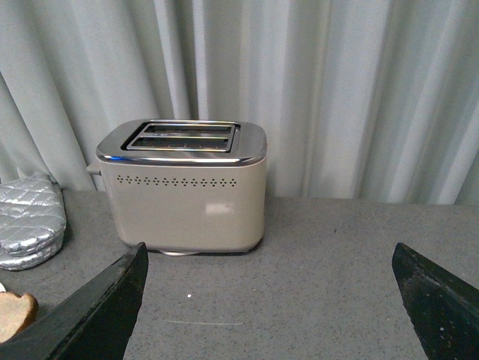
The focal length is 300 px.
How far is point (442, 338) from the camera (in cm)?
7.8
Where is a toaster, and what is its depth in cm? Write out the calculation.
Location: (185, 180)
Edge pixels: (105, 187), (264, 187)
Span in pixels = 264 − 105 = 159 px
Real span ≈ 23.2 cm
Distance = focal length × real span ÷ span in pixels = 300 × 23.2 ÷ 159 = 43.8 cm
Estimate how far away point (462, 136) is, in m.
0.56
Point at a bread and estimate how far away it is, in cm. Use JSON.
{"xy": [19, 309], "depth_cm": 36.0}
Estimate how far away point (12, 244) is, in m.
0.46
